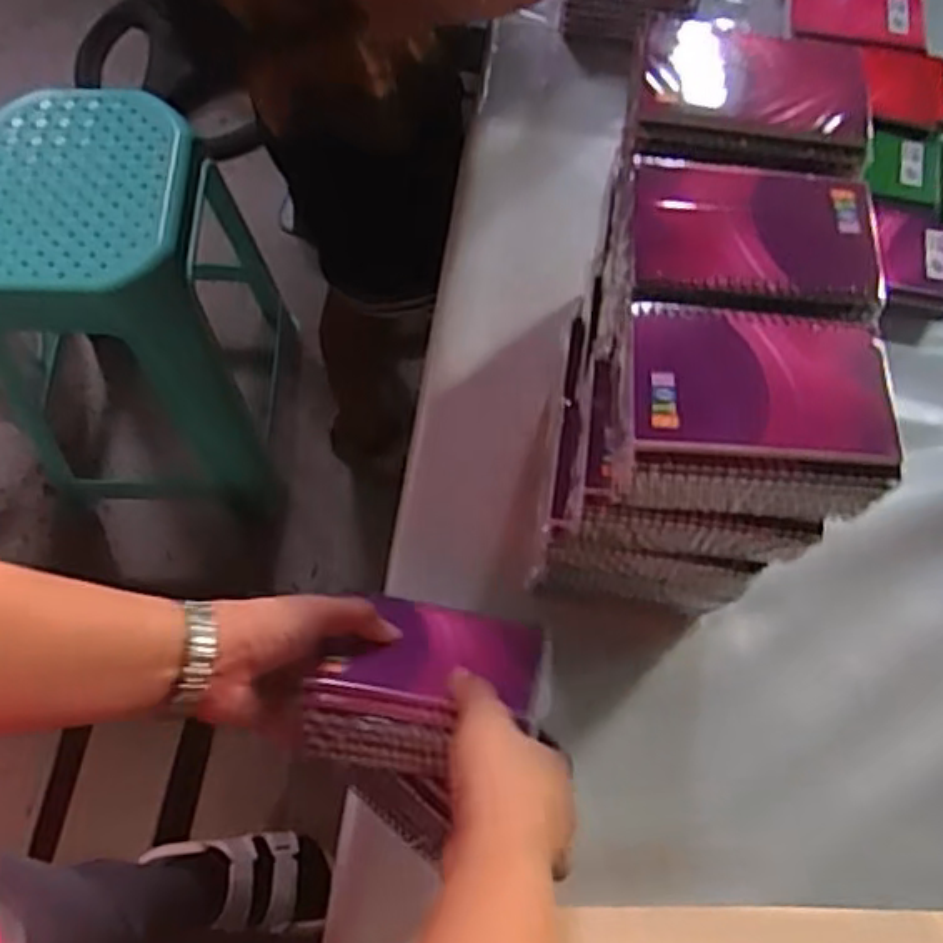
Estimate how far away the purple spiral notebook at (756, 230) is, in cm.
51.6
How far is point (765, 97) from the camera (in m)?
0.54
